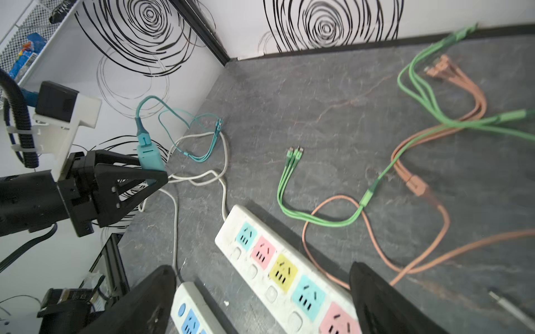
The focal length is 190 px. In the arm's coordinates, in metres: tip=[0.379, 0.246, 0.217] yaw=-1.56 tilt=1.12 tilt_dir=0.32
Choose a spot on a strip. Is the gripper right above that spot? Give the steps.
Strip: pixel (289, 275)
Where the gripper would land: (343, 282)
Gap right in the picture ≈ -0.064 m
Gap up in the picture ≈ 0.009 m
Picture right, in the arm's axes = (cos(yaw), sin(yaw)) = (cos(-1.56), sin(-1.56)) = (0.011, -1.000)
Picture up, in the arm's axes = (-sin(yaw), cos(yaw)) = (1.000, 0.011)
Move = gap right × picture right + gap up × picture up = -0.064 × (0.011, -1.000) + 0.009 × (1.000, 0.011) = (0.008, 0.064) m
Goal = tip + move = (0.379, 0.246) + (0.008, 0.064) = (0.387, 0.310) m
Length of the move = √(0.008² + 0.064²) = 0.064 m
Lined up (within 0.02 m)? 0.064 ≥ 0.02, so no
